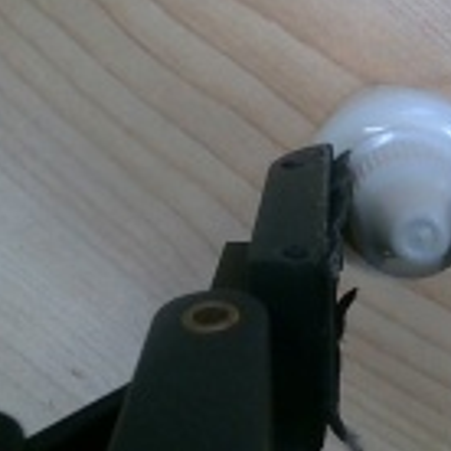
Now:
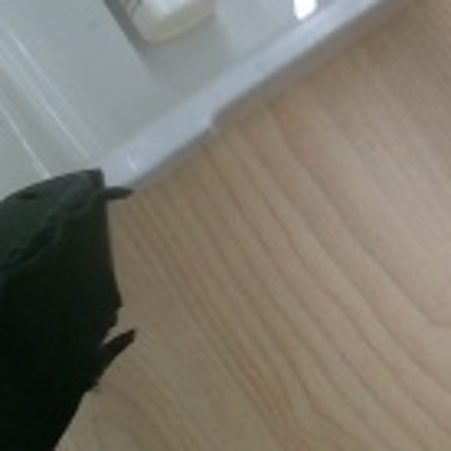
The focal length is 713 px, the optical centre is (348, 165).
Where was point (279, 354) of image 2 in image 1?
[154, 203]
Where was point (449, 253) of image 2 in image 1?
out of view
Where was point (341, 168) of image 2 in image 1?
out of view
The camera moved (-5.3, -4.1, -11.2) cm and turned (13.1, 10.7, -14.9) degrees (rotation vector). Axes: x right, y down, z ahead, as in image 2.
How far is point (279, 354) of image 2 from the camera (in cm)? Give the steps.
Same point in image 1: (154, 203)
Lens distortion: small
Without the rotation = (154, 203) rotated by (-13.1, -10.7, 14.9) degrees = (-33, 303)
Disparity in x = -33 - 279 = -312 px
Pixels from centre = -33 - 348 = -381 px
Depth = (focal length · move right - pixels from centre · move ahead) / disparity = (713 · (-5.3) - (-381) · (-11.2)) / (-312) = (-3778.9 - 4267.2) / (-312) = -8046.1 / (-312) = 25.8 cm
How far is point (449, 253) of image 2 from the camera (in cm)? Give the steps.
Same point in image 1: out of view, so can't triangulate
Depth by eye ≈ 27.1 cm
